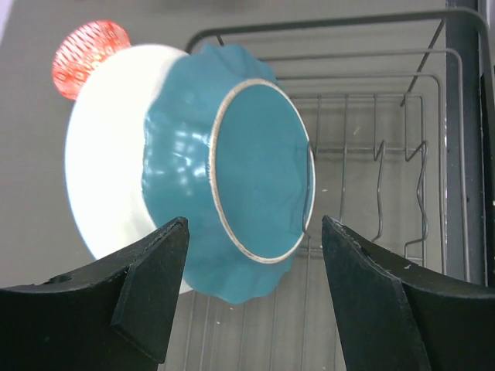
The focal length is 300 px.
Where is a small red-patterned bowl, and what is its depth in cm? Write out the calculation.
Position in the image: (97, 40)
Edges: (55, 84), (116, 23)
Apparent span = √((116 - 55)² + (84 - 23)²) = 86 px
True span ≈ 11.4 cm
Distance from the camera = focal length × true span / apparent span = 300 × 11.4 / 86 = 39.8 cm
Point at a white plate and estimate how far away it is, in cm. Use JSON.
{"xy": [105, 131], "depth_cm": 18.7}
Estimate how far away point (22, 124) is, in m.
0.470
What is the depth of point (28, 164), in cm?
44.9
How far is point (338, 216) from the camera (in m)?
0.326
